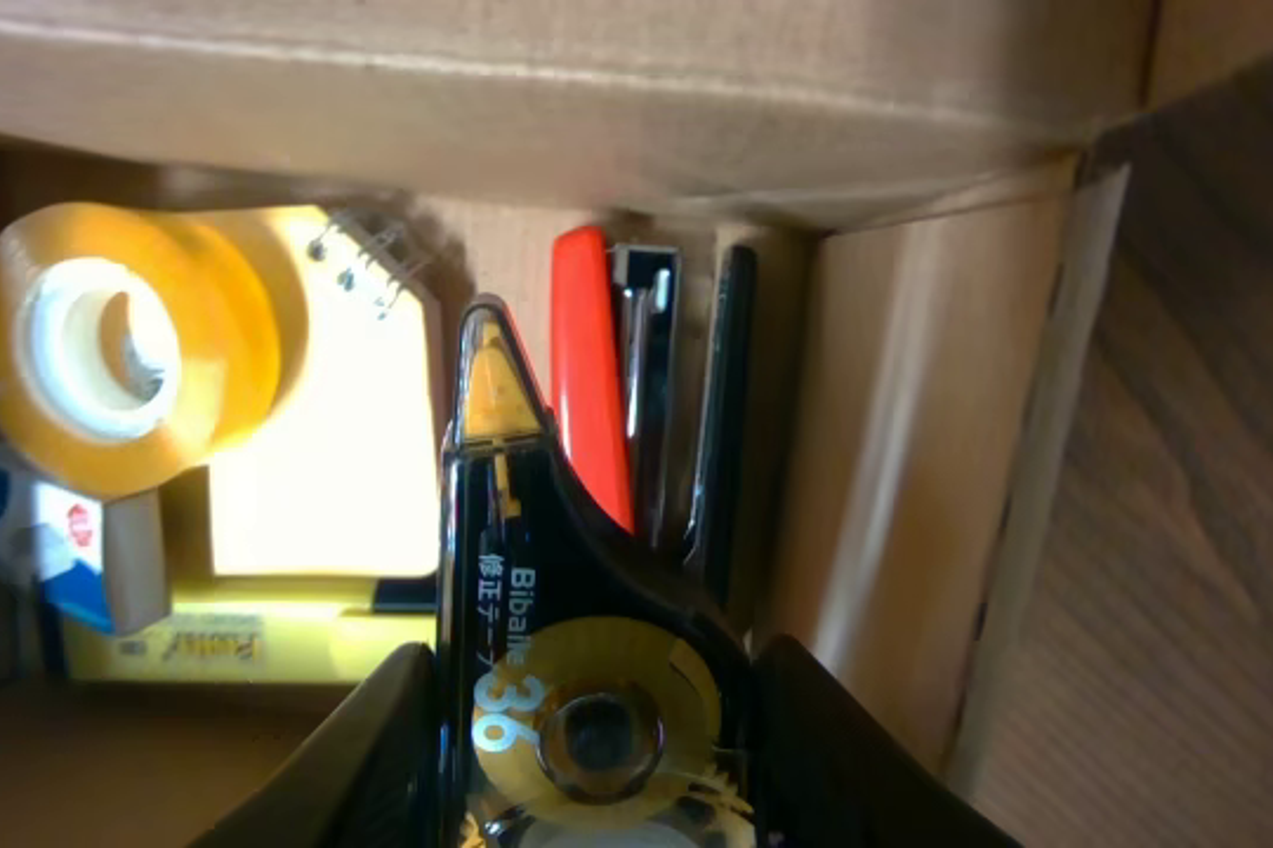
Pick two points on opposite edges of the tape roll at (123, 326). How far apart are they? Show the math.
Actual size ≈ 5.5 cm
Edge pixels: (54, 208), (185, 469)
Apparent size = √((185 - 54)² + (469 - 208)²) = 292 px
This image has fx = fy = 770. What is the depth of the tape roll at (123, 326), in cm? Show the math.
Depth = focal length × actual size / apparent size = 770 × 5.5 / 292 = 14.5 cm
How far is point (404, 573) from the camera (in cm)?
16.8
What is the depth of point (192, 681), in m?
0.180
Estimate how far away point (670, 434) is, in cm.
16.0
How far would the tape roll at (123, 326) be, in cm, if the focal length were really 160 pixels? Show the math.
Depth = focal length × actual size / apparent size = 160 × 5.5 / 292 = 3.0 cm
